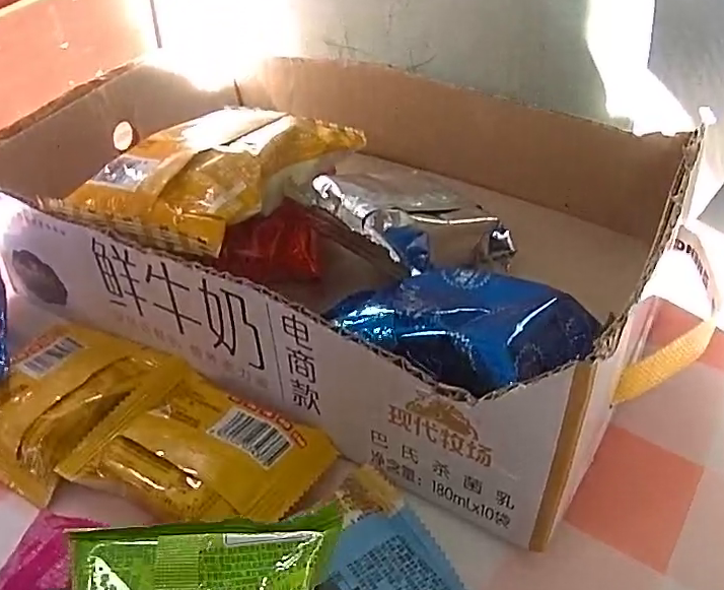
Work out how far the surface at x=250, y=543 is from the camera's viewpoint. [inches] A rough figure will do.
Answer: about 5in
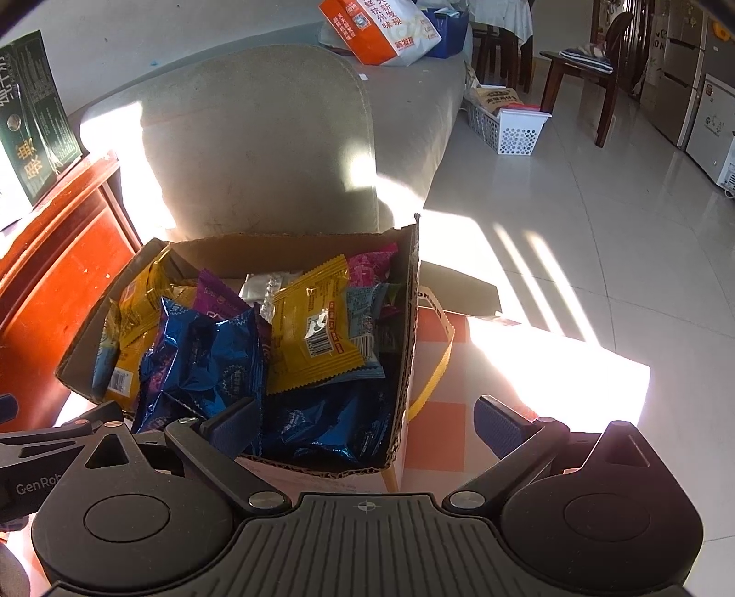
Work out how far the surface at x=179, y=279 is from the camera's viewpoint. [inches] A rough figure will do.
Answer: about 14in
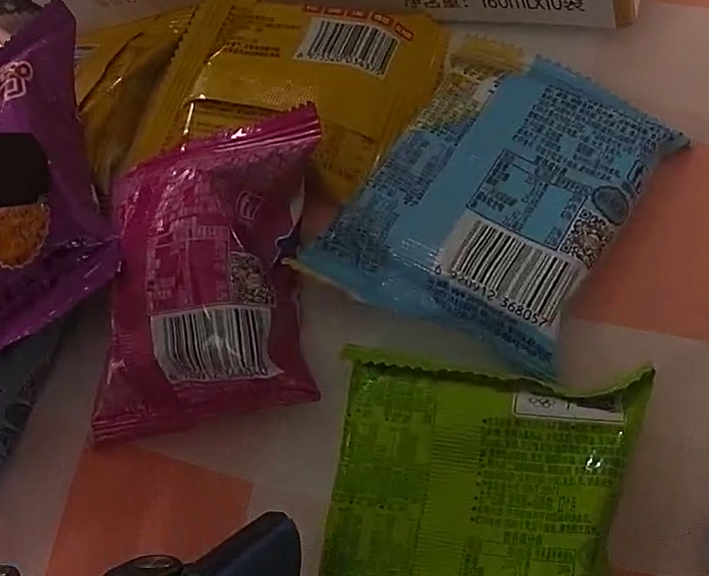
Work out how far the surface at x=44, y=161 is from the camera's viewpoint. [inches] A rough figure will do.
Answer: about 7in
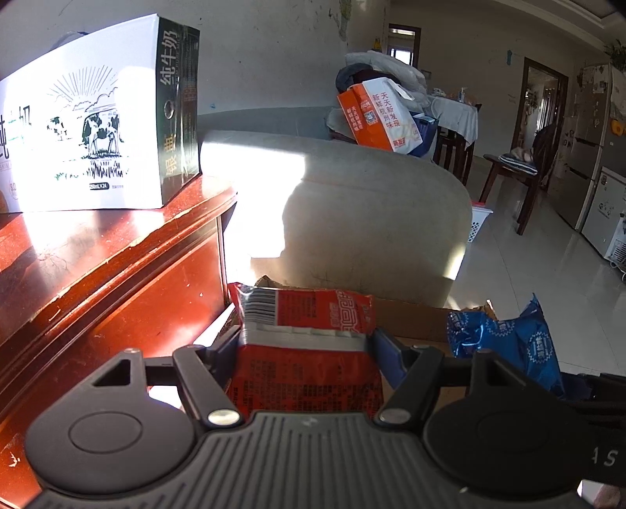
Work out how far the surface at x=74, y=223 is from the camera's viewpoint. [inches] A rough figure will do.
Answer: about 9in
